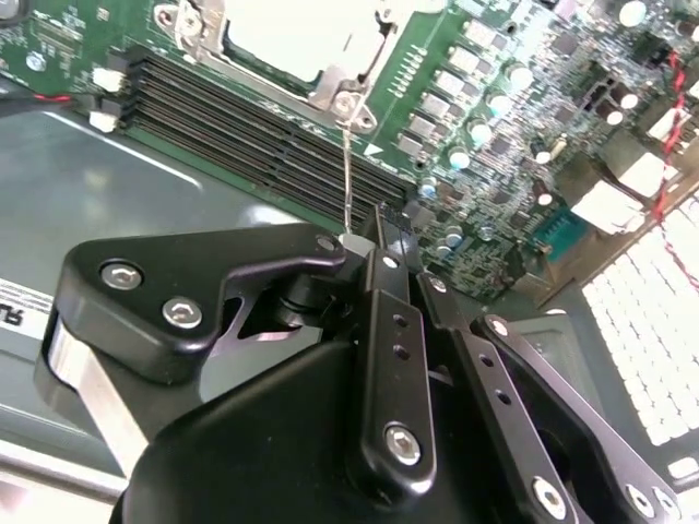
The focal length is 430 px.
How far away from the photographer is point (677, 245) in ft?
0.513

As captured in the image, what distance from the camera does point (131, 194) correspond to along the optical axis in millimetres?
192

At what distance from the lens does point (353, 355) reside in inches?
3.41

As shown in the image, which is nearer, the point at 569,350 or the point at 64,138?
the point at 569,350

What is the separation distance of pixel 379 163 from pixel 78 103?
0.134m

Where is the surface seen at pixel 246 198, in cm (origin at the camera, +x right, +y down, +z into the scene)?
(-5.3, -3.2, 22.5)

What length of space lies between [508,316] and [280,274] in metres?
0.169

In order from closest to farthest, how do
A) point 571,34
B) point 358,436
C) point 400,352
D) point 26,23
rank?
point 358,436, point 400,352, point 571,34, point 26,23

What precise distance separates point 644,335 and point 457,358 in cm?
10.2

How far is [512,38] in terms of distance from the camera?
0.167 m

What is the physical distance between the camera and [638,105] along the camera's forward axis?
0.175m

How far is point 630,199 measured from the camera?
6.71 inches

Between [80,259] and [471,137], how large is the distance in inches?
6.46

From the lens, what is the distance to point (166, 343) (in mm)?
67

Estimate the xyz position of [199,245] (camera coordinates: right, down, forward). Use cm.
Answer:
(-3.1, -0.3, 9.0)

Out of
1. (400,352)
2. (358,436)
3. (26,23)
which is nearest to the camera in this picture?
(358,436)

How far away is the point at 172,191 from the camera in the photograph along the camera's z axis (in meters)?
0.205

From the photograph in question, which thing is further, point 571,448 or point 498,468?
point 571,448

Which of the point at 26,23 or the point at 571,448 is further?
the point at 26,23

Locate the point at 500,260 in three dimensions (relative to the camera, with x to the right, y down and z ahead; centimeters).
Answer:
(8.2, 0.0, 23.2)

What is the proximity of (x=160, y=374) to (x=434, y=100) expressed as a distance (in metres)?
0.152

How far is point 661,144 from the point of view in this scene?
166 mm

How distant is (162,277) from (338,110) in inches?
5.21
